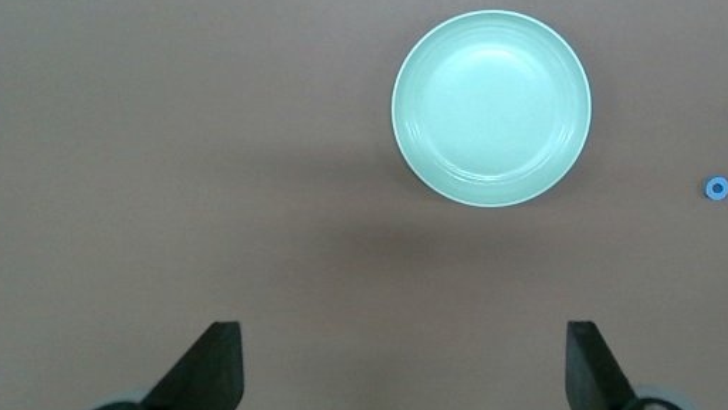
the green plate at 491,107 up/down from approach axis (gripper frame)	4.6 centimetres up
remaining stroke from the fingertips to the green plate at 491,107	40.6 centimetres
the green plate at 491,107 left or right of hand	Right
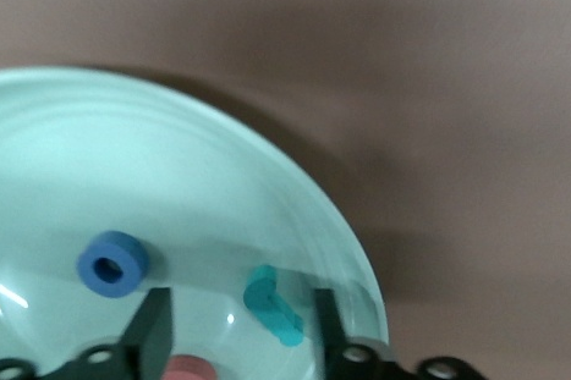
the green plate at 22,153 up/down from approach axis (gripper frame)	5.6 centimetres up
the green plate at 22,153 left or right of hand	Left
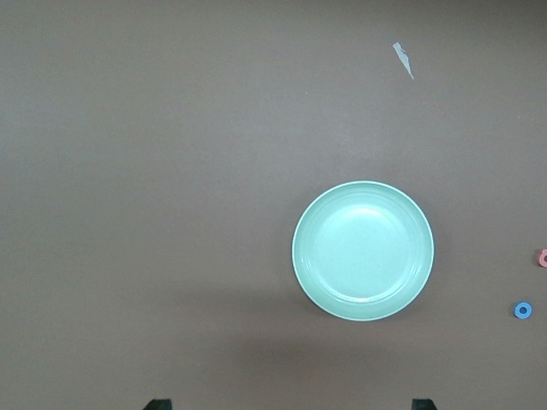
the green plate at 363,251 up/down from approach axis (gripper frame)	3.0 centimetres up
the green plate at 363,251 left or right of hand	Right
